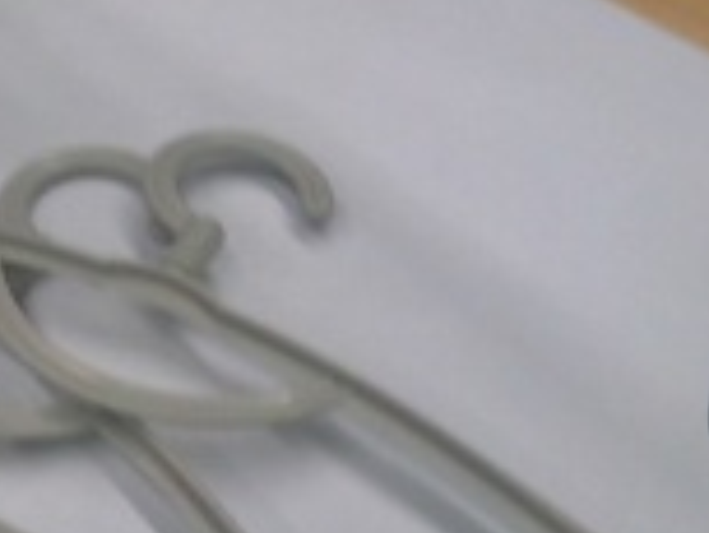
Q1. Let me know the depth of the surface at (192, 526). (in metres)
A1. 0.265

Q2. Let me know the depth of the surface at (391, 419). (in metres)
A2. 0.281

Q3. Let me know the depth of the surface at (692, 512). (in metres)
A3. 0.294

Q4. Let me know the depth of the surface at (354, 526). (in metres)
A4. 0.274

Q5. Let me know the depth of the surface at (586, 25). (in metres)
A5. 0.459

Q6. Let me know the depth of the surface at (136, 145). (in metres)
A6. 0.366

